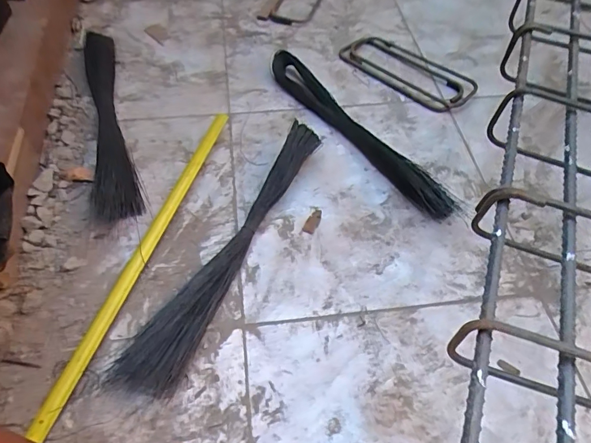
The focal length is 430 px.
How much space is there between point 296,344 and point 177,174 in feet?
1.069

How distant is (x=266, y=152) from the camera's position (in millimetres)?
723

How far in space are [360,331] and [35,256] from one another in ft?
1.444

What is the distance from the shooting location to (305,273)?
0.593 meters

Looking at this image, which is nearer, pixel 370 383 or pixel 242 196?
pixel 370 383

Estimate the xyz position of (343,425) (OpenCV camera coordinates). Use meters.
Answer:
(0.054, 0.229, 0.486)

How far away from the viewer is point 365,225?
25.37 inches

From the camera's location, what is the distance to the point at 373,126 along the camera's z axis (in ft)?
2.536

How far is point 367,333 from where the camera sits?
0.548 meters

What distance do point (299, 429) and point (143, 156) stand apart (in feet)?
1.540

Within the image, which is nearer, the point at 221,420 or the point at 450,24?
the point at 221,420

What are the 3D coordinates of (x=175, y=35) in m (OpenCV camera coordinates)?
(-0.242, -0.374, 0.872)

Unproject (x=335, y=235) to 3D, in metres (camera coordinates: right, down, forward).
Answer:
(0.058, 0.020, 0.632)

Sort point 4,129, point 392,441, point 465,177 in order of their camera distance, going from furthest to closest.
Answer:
point 465,177
point 4,129
point 392,441

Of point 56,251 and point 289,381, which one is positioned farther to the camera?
point 56,251

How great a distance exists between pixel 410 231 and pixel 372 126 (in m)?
0.228

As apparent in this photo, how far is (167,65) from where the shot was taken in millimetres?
834

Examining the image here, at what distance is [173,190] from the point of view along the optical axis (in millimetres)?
657

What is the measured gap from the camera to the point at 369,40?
93.3 centimetres

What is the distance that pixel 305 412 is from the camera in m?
0.494

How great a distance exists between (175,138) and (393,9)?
25.15 inches

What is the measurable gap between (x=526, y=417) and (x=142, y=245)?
51.7 cm

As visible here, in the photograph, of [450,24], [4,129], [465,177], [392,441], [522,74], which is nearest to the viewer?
[392,441]
